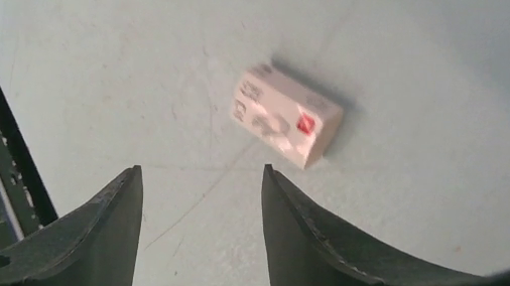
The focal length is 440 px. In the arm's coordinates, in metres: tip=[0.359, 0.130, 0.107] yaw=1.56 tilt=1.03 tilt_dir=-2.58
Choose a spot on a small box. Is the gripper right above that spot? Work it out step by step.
Small box: pixel (280, 109)
Spot straight below the gripper: (319, 151)
Offset right in the image ≈ -0.019 m
Offset up in the image ≈ 0.021 m
Image right, in the arm's axes = (cos(yaw), sin(yaw)) = (cos(1.56), sin(1.56)) = (0.011, 1.000)
Image up, in the arm's axes = (-sin(yaw), cos(yaw)) = (-1.000, 0.011)
Move = offset right · image right + offset up · image up = -0.019 · (0.011, 1.000) + 0.021 · (-1.000, 0.011) = (-0.021, -0.019) m
Goal = tip + move = (0.359, 0.130) + (-0.021, -0.019) = (0.338, 0.111) m
Length of the move = √((-0.021)² + (-0.019)²) = 0.028 m
Lined up (within 0.02 m)? 0.028 ≥ 0.02, so no
